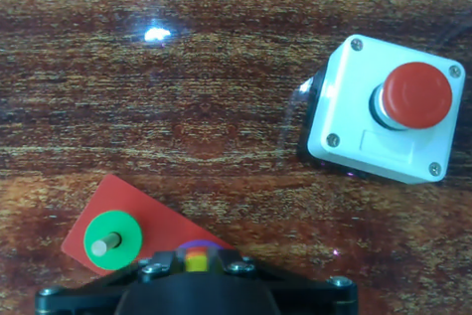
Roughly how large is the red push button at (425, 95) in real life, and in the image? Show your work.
Physical size ≈ 3.3 cm
Edges: (383, 95), (451, 95)
Apparent size = 451 - 383 = 68 px
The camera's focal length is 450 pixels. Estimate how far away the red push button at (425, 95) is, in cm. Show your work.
Depth = focal length × physical size / apparent size = 450 × 3.3 / 68 = 21.8 cm
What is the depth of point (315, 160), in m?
0.312
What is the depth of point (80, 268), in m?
0.299
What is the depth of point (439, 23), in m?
0.327
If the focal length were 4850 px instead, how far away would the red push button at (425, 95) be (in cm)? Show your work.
Depth = focal length × physical size / apparent size = 4850 × 3.3 / 68 = 235.4 cm
